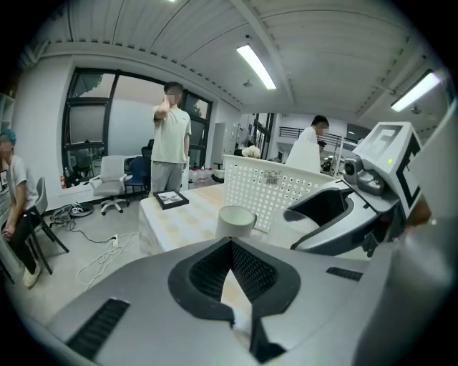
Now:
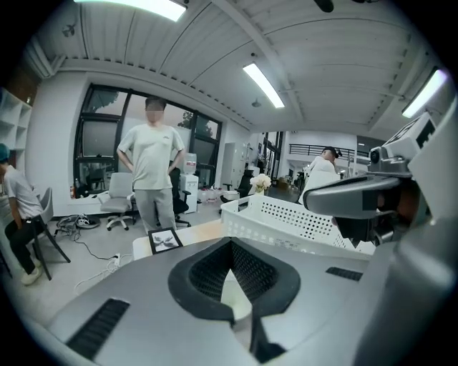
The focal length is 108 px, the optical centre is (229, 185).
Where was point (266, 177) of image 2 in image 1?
[256, 148]
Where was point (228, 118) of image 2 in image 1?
[219, 97]
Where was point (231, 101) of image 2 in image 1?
[222, 81]
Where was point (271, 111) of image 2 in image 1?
[263, 92]
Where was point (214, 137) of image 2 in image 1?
[204, 117]
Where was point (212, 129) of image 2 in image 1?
[201, 109]
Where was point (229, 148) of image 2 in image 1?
[219, 128]
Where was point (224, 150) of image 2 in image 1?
[214, 130]
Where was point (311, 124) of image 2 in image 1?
[302, 108]
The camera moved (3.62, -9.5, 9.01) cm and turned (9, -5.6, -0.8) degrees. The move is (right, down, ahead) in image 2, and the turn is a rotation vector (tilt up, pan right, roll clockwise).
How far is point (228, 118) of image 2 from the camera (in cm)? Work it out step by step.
In image 1: (219, 97)
Lens distortion: too large to triangulate
Depth: about 298.4 cm
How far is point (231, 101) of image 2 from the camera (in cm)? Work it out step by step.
In image 1: (222, 81)
Lens distortion: too large to triangulate
Depth: about 245.1 cm
